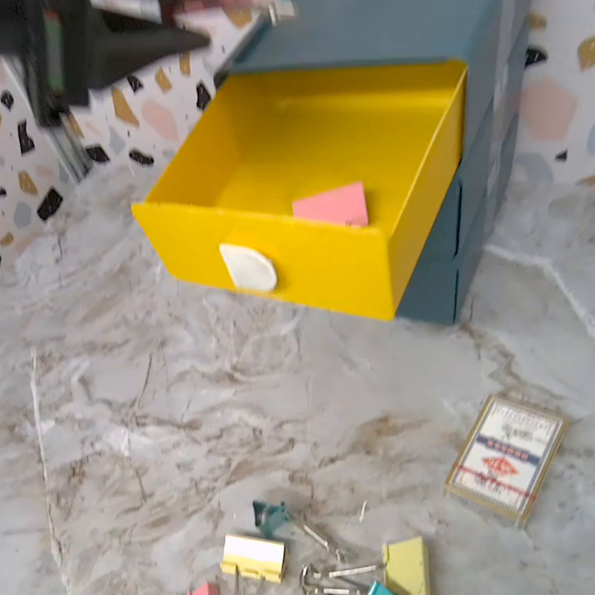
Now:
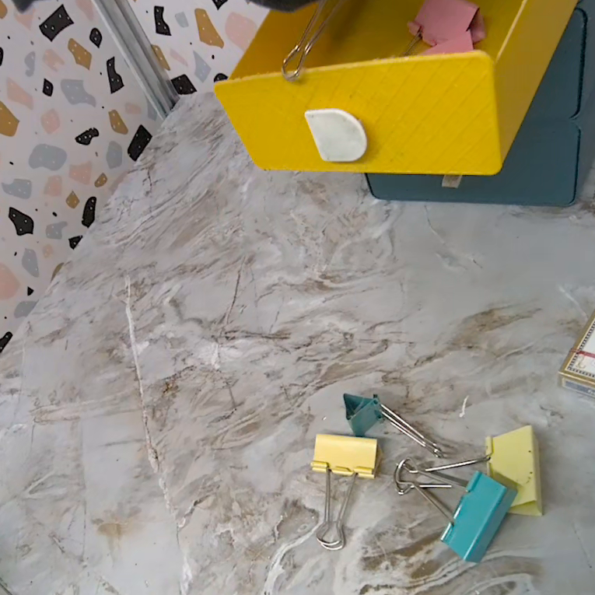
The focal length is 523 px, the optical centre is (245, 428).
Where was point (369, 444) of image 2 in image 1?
[277, 546]
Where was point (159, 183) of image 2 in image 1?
[70, 251]
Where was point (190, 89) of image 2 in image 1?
[104, 159]
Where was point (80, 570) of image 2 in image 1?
out of view
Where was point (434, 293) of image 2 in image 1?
[336, 396]
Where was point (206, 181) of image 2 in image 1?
[119, 256]
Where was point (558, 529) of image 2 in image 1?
out of view
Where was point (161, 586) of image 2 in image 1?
out of view
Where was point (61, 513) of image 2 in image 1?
out of view
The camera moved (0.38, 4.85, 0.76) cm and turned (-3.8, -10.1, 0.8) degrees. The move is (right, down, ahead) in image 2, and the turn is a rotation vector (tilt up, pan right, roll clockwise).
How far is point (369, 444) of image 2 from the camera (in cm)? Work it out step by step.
In image 1: (277, 546)
Lens distortion: small, but non-square pixels can throw off triangulation
Depth by eye ~ 39.6 cm
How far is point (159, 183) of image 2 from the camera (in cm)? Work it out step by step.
In image 1: (70, 251)
Lens distortion: small, but non-square pixels can throw off triangulation
Depth by eye ~ 75.6 cm
